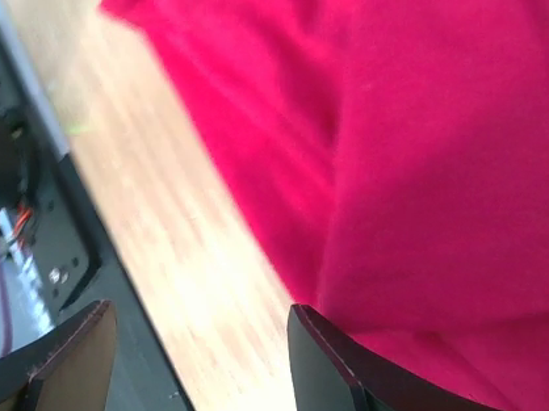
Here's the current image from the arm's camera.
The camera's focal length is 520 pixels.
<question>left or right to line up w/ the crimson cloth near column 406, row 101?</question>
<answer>right</answer>
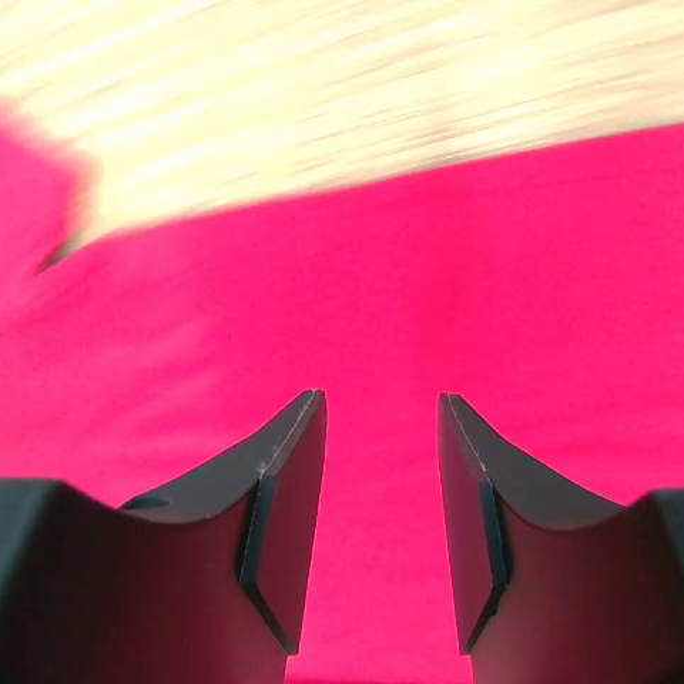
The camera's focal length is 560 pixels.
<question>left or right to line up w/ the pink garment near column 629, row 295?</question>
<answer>right</answer>
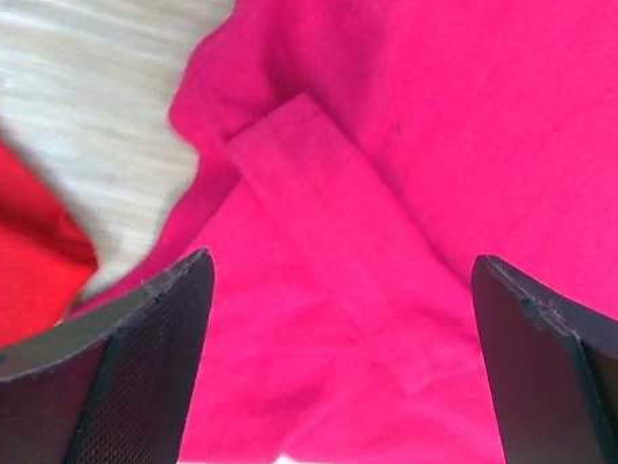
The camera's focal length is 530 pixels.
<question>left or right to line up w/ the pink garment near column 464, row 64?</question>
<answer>right</answer>
